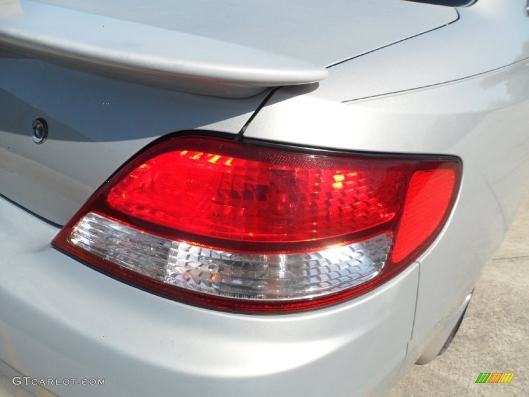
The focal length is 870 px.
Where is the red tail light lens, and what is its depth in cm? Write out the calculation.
Position in the image: (262, 223)
Endpoints: (56, 239), (449, 210)
Apparent span = √((449 - 56)² + (239 - 210)²) = 394 px
True span ≈ 45.0 cm
Depth = focal length · true span / apparent span = 870 · 45.0 / 394 = 99.4 cm
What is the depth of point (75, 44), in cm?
95.3
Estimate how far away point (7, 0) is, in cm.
108.3
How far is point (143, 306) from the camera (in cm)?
98.3
